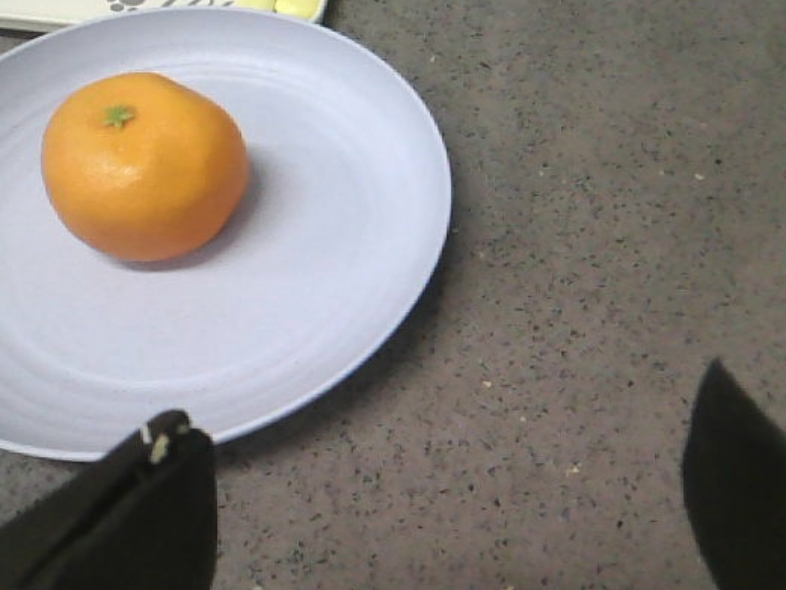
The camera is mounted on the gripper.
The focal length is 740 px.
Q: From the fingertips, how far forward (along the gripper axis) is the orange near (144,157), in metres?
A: The orange near (144,157) is 0.168 m ahead.
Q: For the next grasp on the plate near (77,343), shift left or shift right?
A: Left, no doubt.
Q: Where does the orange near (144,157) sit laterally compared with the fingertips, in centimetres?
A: Something like 10.8 cm to the left.
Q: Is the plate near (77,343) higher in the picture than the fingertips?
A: Yes.
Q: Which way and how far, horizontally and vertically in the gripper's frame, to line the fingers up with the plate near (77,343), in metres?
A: The gripper should go 0.139 m to the left and 0.061 m down.
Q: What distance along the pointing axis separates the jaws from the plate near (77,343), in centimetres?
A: About 15.7 cm, forward only.
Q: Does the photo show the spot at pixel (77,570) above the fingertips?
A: No.
